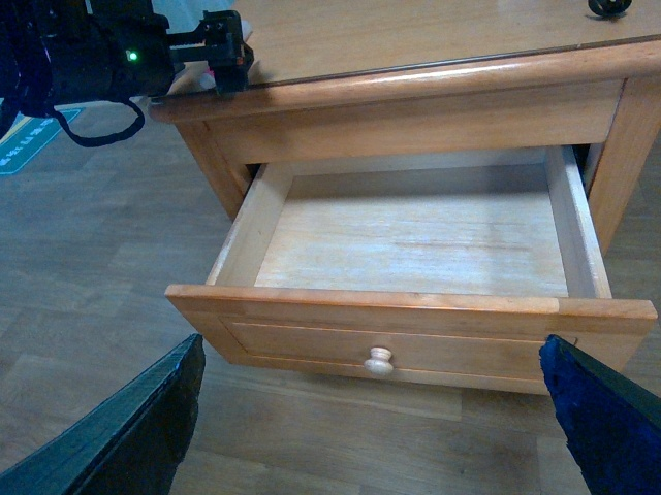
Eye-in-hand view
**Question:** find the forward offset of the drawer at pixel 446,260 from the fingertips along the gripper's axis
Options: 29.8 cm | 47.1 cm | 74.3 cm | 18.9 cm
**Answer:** 29.8 cm

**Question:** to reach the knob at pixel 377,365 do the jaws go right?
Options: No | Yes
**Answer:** Yes

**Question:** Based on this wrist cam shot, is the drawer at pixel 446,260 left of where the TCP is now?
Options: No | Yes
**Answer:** No

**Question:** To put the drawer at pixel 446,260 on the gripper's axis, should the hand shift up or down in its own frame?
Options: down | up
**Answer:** down

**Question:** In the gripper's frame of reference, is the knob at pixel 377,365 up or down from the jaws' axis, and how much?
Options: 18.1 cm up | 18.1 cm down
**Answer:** 18.1 cm down

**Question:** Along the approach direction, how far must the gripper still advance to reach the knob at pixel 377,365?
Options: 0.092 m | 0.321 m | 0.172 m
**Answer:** 0.172 m

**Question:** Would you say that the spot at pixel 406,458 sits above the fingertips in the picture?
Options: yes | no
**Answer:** no

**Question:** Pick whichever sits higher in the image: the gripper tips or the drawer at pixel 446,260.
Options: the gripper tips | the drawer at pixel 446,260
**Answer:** the drawer at pixel 446,260

